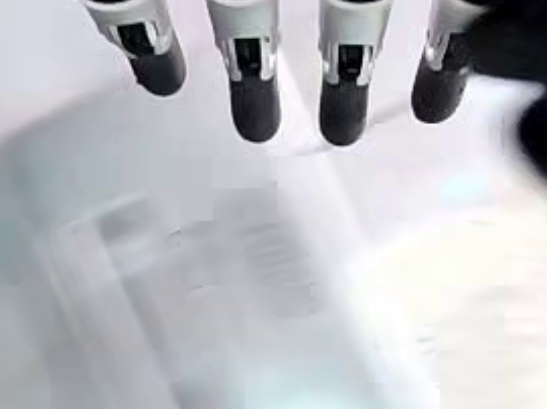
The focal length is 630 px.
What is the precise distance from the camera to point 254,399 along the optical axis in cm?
31.1

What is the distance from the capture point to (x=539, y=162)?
0.101m

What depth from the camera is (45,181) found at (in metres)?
0.318

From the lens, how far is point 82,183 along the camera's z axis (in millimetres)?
318

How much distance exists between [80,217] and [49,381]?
0.264 feet

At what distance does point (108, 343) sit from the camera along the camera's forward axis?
1.027 ft

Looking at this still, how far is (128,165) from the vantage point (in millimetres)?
319

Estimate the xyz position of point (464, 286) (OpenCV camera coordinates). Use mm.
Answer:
(115, 49, 367)

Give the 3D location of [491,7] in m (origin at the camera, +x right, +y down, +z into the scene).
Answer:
(0.027, -0.024, 0.076)

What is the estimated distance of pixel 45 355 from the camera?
0.313m

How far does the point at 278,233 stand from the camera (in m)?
0.319

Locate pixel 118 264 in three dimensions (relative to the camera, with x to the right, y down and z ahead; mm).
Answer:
(-75, 30, 316)

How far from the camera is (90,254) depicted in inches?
12.44

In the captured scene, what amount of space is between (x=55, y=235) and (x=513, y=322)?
260 millimetres
